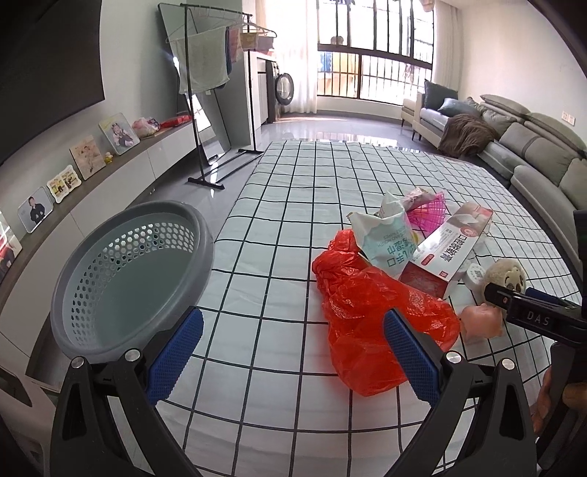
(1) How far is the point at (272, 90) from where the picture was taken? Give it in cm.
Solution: 223.1 centimetres.
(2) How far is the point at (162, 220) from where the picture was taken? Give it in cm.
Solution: 31.2 centimetres.
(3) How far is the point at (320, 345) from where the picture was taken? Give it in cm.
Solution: 17.1 centimetres.
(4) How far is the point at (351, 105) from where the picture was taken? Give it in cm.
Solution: 279.3 centimetres.
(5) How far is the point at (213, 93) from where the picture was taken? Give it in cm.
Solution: 146.4 centimetres.
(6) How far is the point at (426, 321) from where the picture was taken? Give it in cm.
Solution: 10.5 centimetres.
